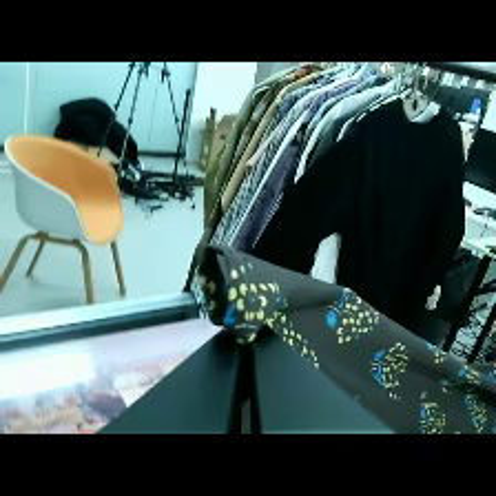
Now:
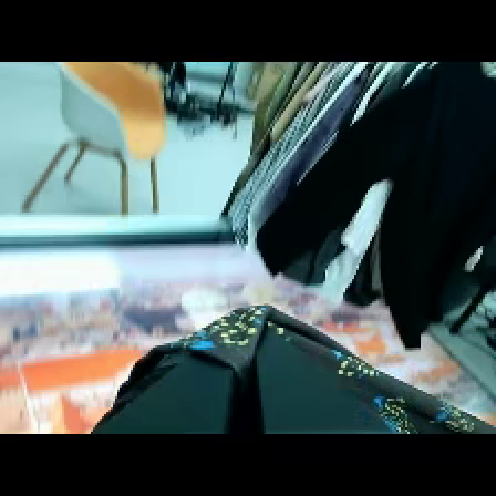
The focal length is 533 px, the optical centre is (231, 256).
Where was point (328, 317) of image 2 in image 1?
hidden
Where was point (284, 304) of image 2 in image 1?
hidden
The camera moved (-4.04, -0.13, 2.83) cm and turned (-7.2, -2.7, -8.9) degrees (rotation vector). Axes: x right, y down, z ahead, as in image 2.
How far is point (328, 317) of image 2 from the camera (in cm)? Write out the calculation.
Match in image 1: hidden, so can't triangulate
Estimated depth ~ 119.0 cm
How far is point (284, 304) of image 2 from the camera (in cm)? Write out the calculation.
Match in image 1: hidden, so can't triangulate
Estimated depth ~ 117.2 cm
